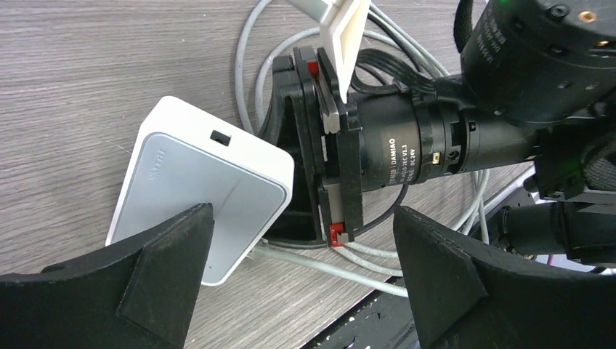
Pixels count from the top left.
How far is point <238, 142> from me, looking through this camera?
Looks like 13.6 cm.
Does the gap between the lens and point <217, 112> exceed 50 cm?
No
Is the distance from the camera to point <388, 243> greater than the distance to point <115, 24>?
Yes
Find the depth of point <54, 54>.
It's roughly 19.2 cm from the lens.
how far between point <54, 54> and point <238, 142>
~15.1 cm
